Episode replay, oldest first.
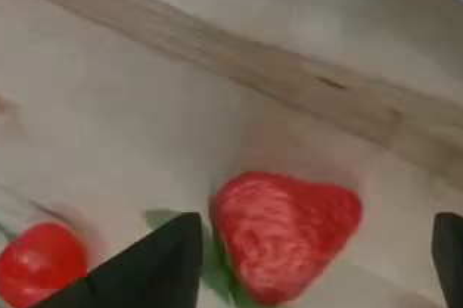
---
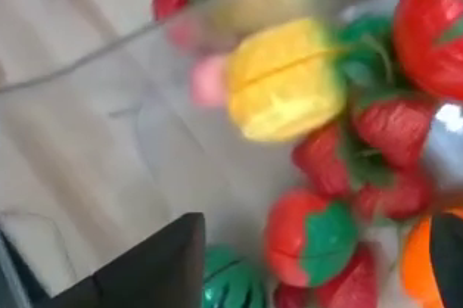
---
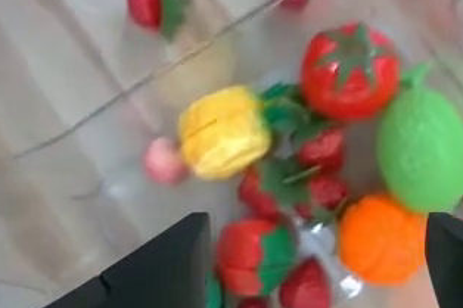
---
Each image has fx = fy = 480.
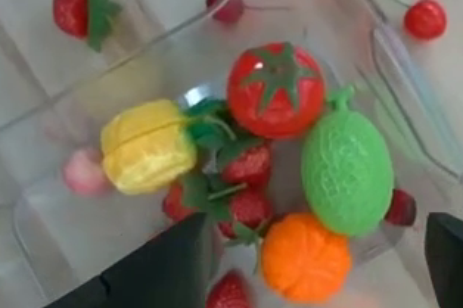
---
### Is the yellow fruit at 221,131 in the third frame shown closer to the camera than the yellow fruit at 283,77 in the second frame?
no

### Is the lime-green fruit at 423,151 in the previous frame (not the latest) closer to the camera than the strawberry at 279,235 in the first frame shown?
no

